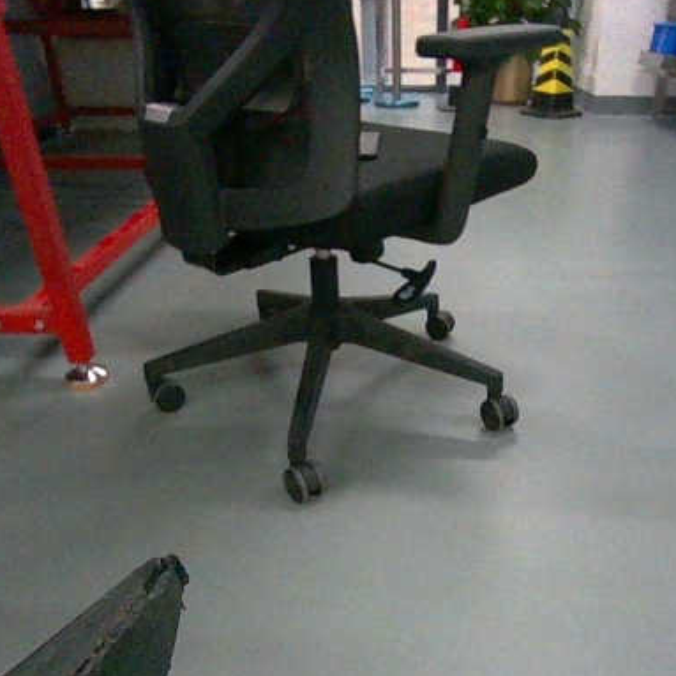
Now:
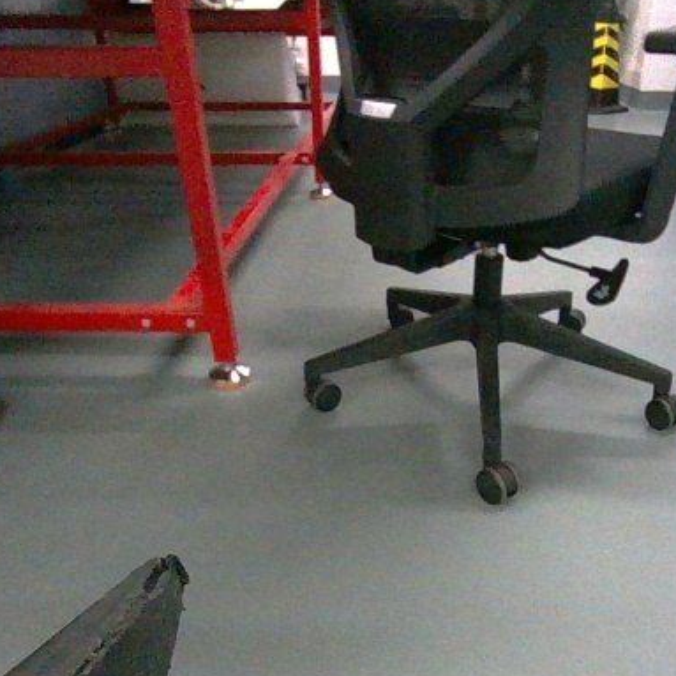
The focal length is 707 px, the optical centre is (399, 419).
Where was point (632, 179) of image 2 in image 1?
[426, 180]
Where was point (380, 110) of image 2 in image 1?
[160, 114]
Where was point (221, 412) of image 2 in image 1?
[69, 412]
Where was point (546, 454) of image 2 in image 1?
[371, 454]
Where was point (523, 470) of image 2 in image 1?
[340, 469]
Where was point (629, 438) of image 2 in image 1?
[459, 438]
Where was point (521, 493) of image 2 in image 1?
[332, 491]
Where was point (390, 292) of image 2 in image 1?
[259, 294]
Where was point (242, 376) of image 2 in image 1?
[99, 377]
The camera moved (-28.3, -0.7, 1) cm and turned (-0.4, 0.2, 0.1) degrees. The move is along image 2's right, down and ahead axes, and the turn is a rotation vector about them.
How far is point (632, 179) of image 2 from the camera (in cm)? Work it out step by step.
Match in image 1: (426, 180)
Lens distortion: small
Without the rotation = (426, 180) rotated by (0.4, -0.2, -0.1) degrees = (423, 174)
Shift in x = 423 - 632 = -209 px
Pixels from centre = 423 - 399 = 24 px
Depth = (focal length * move right - pixels from centre * move ahead) / shift = (707 * (-28.3) - 24 * 1) / (-209) = (-20008.1 - 24) / (-209) = -20032.1 / (-209) = 95.8 cm
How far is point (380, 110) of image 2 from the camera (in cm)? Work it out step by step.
Match in image 1: (160, 114)
Lens distortion: small
Without the rotation = (160, 114) rotated by (0.4, -0.2, -0.1) degrees = (156, 108)
Shift in x = 156 - 380 = -224 px
Pixels from centre = 156 - 399 = -243 px
Depth = (focal length * move right - pixels from centre * move ahead) / shift = (707 * (-28.3) - (-243) * 1) / (-224) = (-20008.1 - (-243)) / (-224) = -19765.1 / (-224) = 88.2 cm
